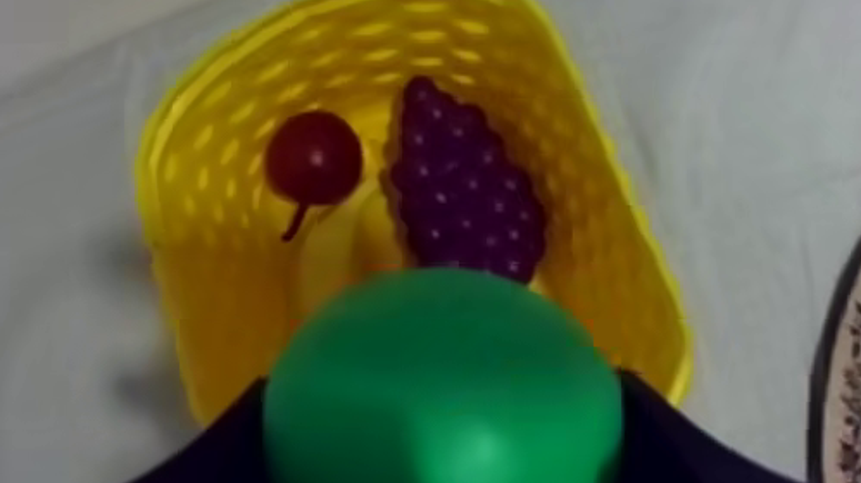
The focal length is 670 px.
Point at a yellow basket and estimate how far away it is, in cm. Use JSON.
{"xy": [194, 137], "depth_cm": 31.5}
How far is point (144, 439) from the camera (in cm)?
37.6
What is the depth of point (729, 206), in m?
0.355
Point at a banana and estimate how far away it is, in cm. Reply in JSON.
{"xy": [339, 249], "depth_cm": 37.1}
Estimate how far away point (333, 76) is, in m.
0.346
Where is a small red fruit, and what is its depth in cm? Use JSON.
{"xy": [316, 156], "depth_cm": 35.0}
